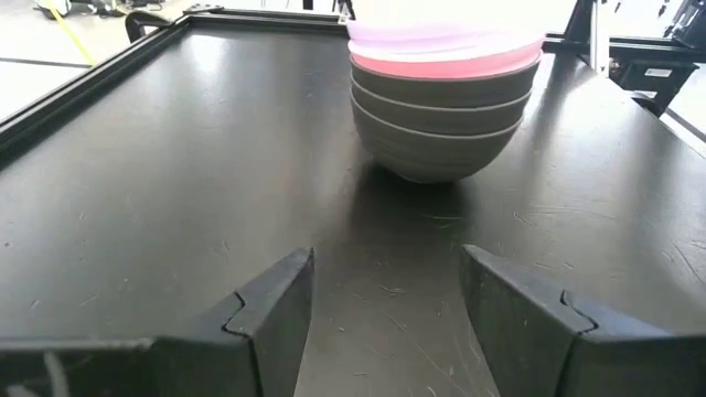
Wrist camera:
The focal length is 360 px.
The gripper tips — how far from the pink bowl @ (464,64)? approx. 165 mm
